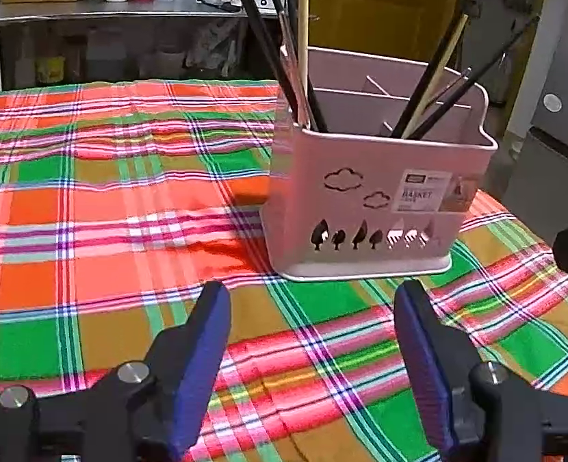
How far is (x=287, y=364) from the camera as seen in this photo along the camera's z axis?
9.18 inches

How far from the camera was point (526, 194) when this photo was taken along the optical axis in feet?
3.544

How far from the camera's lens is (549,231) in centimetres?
103.2

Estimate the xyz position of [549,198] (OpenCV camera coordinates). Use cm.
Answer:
(74.2, -7.3, 101.5)

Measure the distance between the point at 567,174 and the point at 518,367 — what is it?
3.174ft

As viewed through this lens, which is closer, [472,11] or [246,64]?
[246,64]

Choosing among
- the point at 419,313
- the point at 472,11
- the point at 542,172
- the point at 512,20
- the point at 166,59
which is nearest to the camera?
the point at 419,313

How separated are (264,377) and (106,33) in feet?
5.037

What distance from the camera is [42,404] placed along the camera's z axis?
73mm

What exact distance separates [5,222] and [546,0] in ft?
10.261

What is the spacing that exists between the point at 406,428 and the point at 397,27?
1875 millimetres

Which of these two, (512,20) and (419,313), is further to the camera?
(512,20)

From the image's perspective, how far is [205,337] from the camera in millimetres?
103

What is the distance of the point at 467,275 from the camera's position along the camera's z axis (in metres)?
0.312

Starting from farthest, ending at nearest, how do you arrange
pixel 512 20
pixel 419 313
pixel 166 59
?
pixel 512 20 > pixel 166 59 > pixel 419 313

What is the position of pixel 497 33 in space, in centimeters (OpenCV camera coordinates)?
(201.3, -181.8, 328.2)

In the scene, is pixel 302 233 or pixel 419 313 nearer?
pixel 419 313

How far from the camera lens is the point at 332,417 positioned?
0.681 feet

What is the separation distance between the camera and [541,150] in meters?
1.003

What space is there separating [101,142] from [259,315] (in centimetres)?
25.7

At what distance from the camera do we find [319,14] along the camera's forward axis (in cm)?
146.9

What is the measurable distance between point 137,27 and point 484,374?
1664mm

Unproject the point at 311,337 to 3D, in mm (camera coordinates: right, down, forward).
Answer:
(16, 65, 252)
